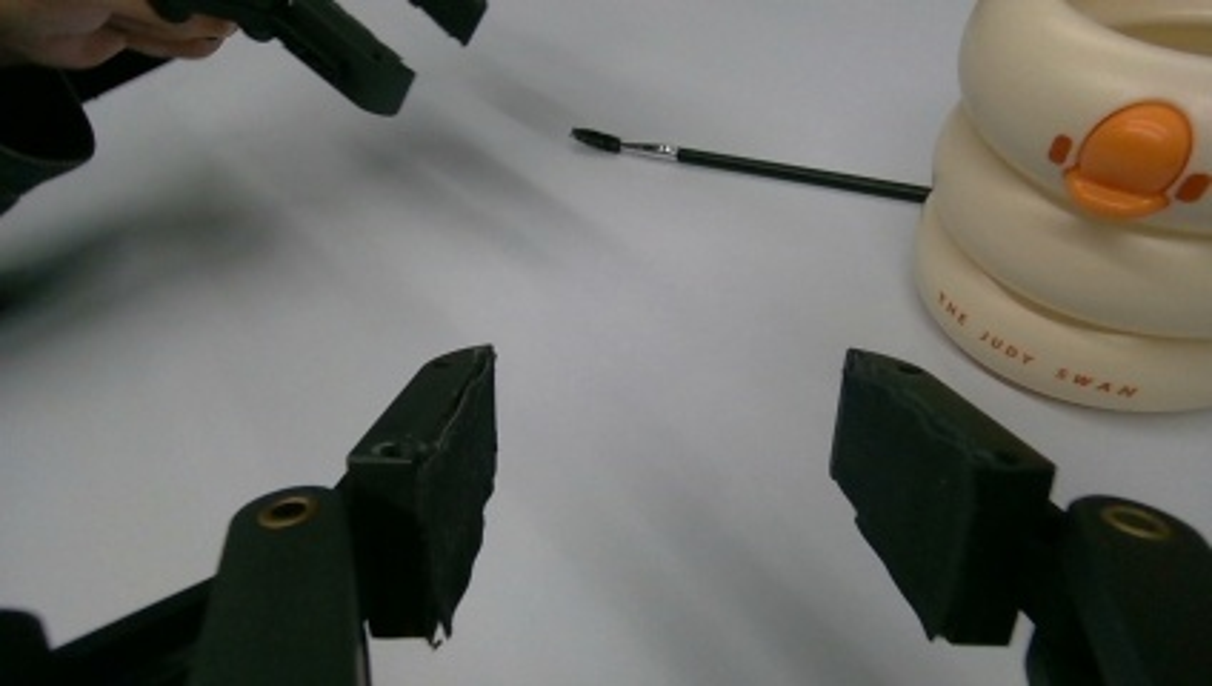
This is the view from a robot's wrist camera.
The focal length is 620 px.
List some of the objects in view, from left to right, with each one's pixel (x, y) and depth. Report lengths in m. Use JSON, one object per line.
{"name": "black eyebrow brush", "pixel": [604, 141], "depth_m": 0.293}
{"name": "cream duck pen holder", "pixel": [1064, 232], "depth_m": 0.141}

